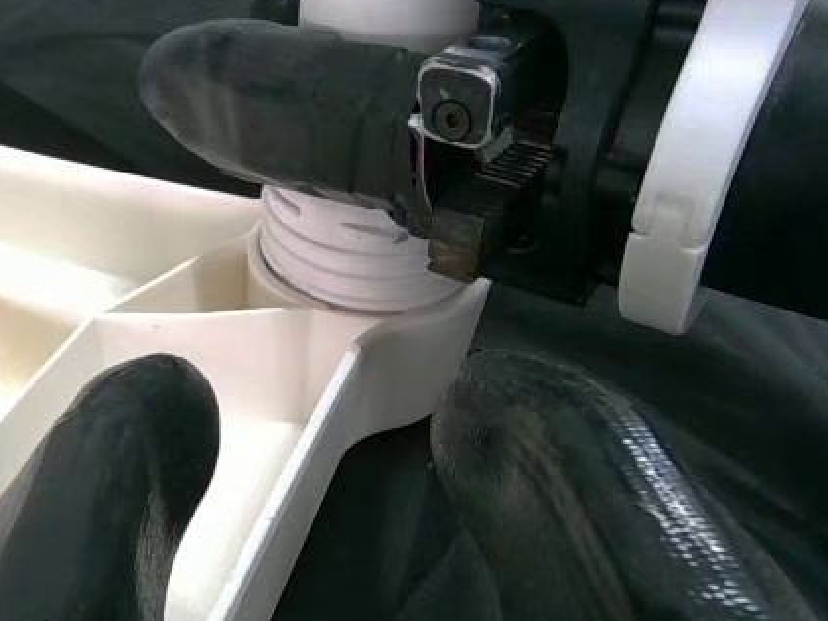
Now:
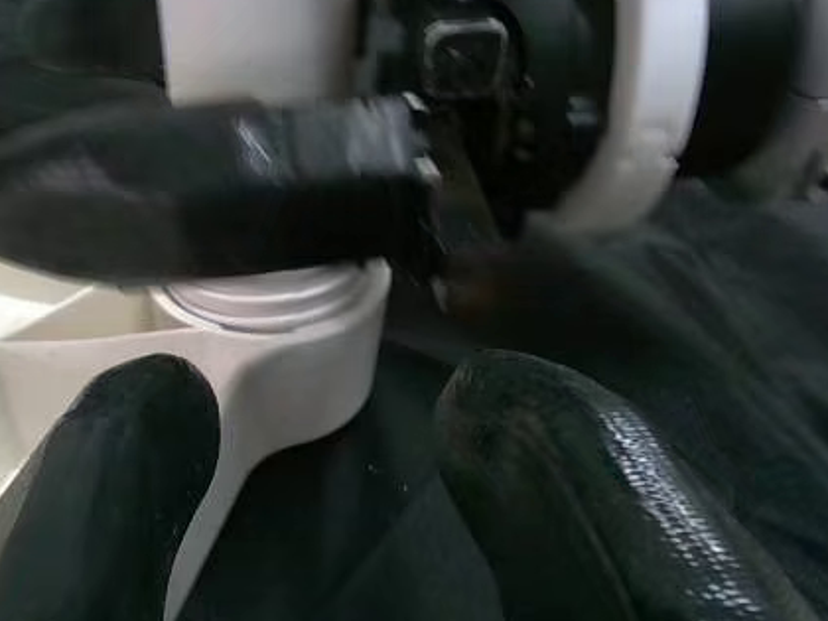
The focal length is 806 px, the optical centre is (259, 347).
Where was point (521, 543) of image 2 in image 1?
on the gripper
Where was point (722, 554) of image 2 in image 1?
on the gripper
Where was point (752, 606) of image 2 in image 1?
on the gripper
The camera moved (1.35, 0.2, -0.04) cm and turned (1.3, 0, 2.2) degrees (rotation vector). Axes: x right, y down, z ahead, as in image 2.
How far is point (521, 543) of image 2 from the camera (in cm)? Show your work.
Match in image 1: it moves with the camera, so can't triangulate
Estimated depth ≈ 7.3 cm
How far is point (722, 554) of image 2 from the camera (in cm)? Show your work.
Match in image 1: it moves with the camera, so can't triangulate
Estimated depth ≈ 5.8 cm
